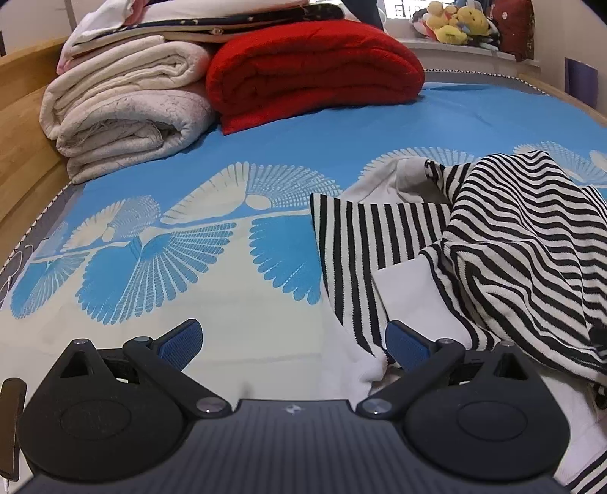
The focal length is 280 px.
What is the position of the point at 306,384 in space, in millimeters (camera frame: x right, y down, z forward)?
(9, 105, 212)

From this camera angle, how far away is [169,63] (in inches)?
23.33

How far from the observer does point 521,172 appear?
26.8 cm

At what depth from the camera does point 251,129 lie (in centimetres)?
68.0

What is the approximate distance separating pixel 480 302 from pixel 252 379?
19.8 centimetres

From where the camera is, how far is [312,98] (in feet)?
2.15

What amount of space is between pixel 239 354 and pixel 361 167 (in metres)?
0.34

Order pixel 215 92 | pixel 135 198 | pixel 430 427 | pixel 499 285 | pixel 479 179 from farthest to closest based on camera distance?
pixel 215 92
pixel 135 198
pixel 479 179
pixel 499 285
pixel 430 427

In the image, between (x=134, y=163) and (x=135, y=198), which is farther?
(x=134, y=163)

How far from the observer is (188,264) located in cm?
34.3

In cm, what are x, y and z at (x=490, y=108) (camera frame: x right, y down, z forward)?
(55.9, -41.5, 58.4)

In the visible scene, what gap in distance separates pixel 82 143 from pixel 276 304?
0.85 meters

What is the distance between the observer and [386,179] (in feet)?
1.15

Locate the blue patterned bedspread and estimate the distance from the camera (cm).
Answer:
(303,144), 54.4 cm

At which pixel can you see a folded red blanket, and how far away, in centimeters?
[311, 72], 59.5 centimeters

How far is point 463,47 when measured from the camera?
0.88 metres

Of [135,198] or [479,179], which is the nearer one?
[479,179]

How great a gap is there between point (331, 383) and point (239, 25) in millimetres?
843

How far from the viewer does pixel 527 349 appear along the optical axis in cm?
15.4
